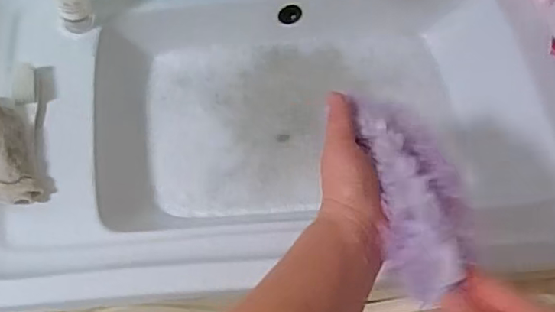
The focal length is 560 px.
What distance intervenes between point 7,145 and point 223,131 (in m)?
0.27

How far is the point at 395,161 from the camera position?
42.3cm

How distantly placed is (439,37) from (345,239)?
0.45 m

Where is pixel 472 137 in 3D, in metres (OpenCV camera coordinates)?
(0.219, -0.021, 0.704)

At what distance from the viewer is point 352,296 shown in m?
0.37

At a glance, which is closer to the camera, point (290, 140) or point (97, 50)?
point (97, 50)

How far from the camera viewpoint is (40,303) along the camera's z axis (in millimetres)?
559

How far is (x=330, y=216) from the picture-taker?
405mm

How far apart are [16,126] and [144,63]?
0.20 m

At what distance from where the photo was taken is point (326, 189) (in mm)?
428

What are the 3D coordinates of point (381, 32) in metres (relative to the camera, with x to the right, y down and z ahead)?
(0.128, -0.160, 0.767)

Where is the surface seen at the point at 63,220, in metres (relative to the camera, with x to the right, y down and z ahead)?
(-0.226, 0.068, 0.556)

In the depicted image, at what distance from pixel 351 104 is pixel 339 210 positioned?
0.329 feet

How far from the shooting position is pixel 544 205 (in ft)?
2.26

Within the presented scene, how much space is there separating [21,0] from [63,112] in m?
0.15

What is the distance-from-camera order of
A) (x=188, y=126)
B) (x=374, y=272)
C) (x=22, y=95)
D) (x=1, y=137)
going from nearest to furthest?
(x=374, y=272), (x=1, y=137), (x=22, y=95), (x=188, y=126)

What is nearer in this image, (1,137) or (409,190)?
(409,190)

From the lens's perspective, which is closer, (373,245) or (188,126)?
(373,245)

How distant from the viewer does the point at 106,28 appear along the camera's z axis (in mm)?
650

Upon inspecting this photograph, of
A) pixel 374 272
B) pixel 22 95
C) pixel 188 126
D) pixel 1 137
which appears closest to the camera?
pixel 374 272

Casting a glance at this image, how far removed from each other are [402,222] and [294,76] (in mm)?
377

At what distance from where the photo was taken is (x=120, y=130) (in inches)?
24.96

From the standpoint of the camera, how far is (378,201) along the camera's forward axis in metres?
0.42
